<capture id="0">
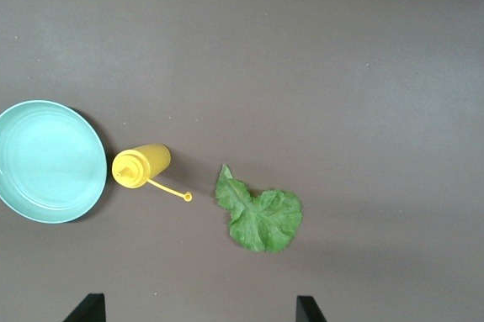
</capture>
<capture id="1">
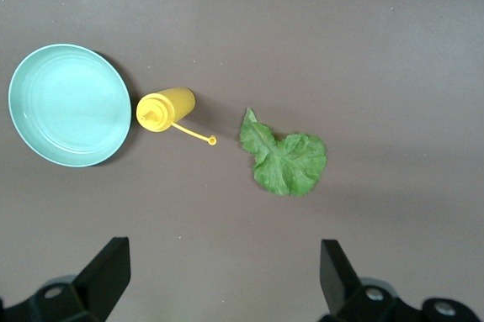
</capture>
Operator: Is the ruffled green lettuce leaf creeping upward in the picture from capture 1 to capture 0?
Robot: no
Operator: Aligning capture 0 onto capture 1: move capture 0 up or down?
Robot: up
